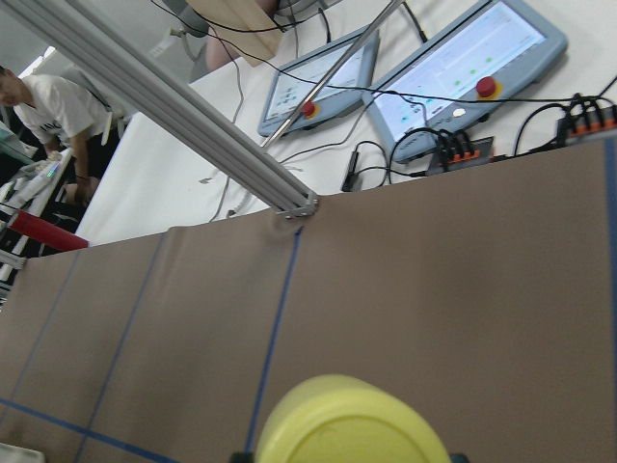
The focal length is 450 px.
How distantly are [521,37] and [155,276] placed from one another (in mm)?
768

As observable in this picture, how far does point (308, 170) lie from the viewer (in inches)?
35.91

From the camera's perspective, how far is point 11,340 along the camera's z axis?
1.208 metres

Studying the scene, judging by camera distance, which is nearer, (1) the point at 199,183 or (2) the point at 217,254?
(2) the point at 217,254

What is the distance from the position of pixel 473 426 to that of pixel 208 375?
39.4cm

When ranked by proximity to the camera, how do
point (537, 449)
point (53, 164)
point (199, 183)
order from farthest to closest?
1. point (53, 164)
2. point (199, 183)
3. point (537, 449)

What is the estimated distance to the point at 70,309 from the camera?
1.063 meters

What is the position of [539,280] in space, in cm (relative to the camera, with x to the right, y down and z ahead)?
(22.3, 4.8, 43.2)

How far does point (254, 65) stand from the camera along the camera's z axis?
127.8 centimetres

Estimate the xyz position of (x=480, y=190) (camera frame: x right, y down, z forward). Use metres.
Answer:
(0.198, -0.046, 0.517)

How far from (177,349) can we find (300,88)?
629mm

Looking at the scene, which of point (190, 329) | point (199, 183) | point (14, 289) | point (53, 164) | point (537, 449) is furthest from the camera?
point (53, 164)

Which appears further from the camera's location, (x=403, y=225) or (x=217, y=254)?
(x=217, y=254)

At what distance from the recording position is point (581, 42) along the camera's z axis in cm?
64.3

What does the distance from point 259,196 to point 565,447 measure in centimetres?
46.6

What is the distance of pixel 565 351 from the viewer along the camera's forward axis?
1.282 feet

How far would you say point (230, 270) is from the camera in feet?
2.444

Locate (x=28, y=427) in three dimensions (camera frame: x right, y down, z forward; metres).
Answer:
(-0.587, 0.412, 0.924)

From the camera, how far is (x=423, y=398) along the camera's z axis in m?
0.449

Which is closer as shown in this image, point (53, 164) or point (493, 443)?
point (493, 443)

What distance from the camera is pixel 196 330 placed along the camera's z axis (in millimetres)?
728

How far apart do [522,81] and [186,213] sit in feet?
2.691

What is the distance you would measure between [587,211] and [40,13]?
56.3cm
